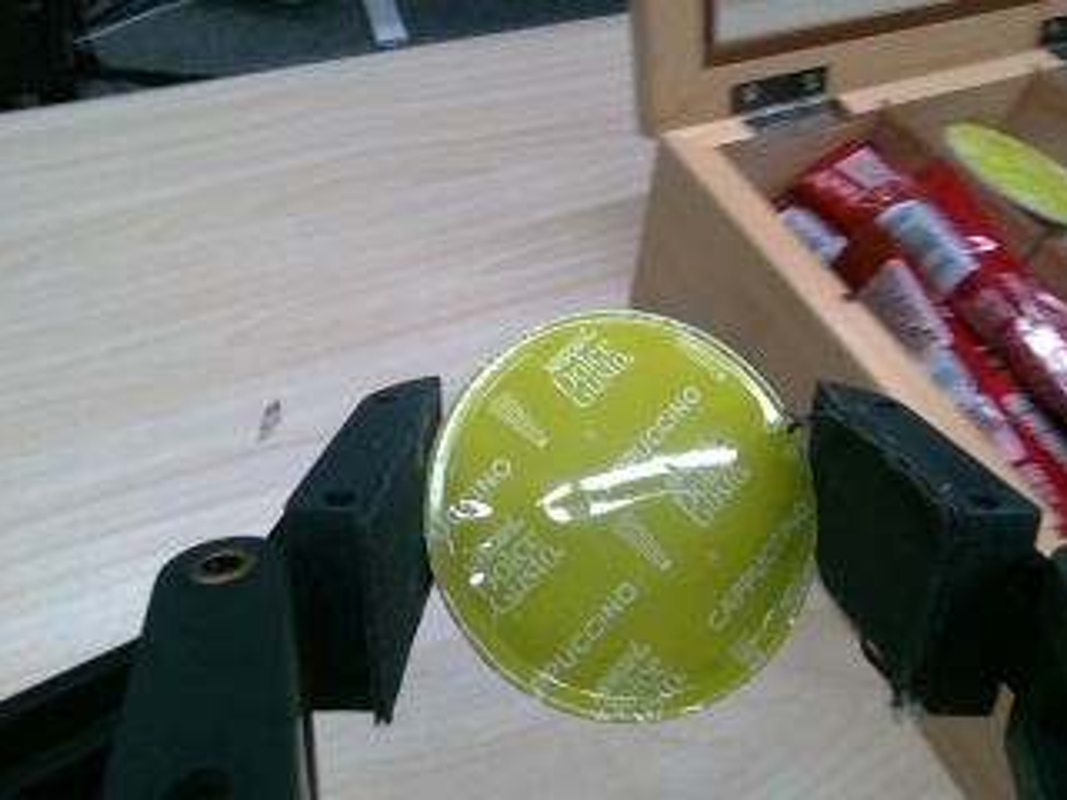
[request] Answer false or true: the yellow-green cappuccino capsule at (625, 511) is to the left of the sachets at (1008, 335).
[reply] True
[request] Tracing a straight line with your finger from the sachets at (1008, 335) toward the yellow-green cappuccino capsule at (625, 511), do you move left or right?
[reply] Left
